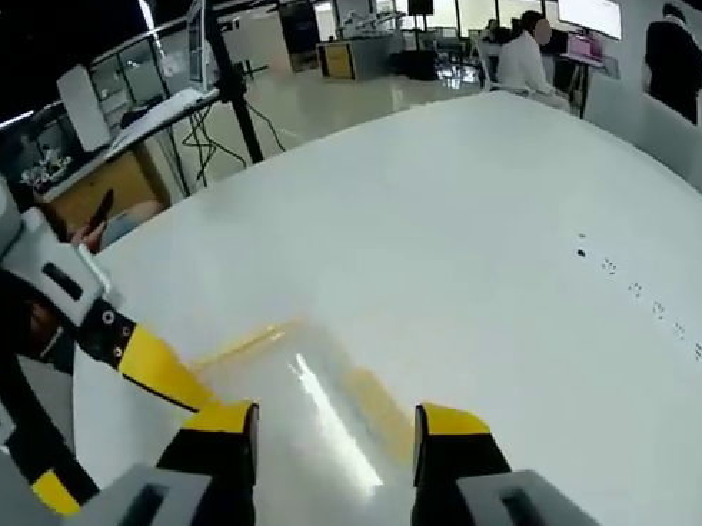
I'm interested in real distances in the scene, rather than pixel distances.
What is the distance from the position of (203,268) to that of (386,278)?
202 millimetres

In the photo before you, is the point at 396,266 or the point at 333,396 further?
the point at 396,266

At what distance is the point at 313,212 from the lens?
1.144 ft

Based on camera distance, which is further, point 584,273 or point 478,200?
point 478,200

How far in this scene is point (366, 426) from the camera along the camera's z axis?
181mm

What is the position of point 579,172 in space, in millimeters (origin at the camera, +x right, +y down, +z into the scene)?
(348, -134, 344)

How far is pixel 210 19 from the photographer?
0.42 metres

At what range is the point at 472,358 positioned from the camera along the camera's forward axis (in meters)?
0.20

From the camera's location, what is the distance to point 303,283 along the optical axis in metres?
0.28

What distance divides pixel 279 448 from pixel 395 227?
0.758 feet

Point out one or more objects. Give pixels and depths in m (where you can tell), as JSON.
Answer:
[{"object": "container", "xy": [310, 402], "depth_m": 0.197}, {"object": "tripod stand", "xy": [230, 67]}, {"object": "yellow latch", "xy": [379, 412], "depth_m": 0.186}]

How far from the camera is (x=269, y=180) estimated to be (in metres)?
0.42

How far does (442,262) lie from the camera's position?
0.27m

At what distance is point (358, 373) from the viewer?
20.8 cm

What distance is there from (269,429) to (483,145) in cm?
46.5

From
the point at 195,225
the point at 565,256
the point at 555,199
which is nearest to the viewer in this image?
the point at 565,256

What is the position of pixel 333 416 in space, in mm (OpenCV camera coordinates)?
(-11, 105, 188)

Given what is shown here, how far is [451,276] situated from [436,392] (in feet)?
0.35
